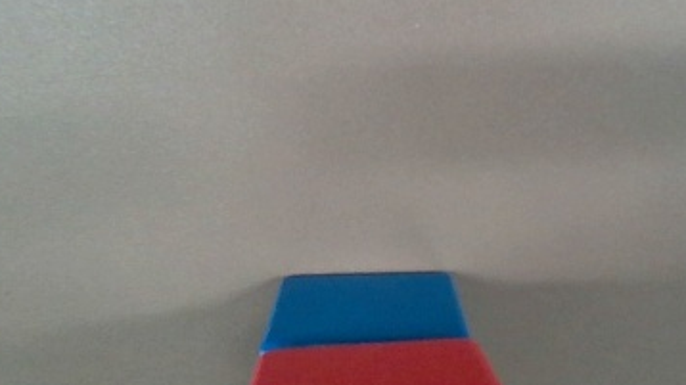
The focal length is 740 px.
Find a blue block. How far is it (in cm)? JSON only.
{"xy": [322, 311], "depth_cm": 20.1}
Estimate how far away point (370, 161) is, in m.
0.217
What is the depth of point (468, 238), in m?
0.224
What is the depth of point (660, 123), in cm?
22.2
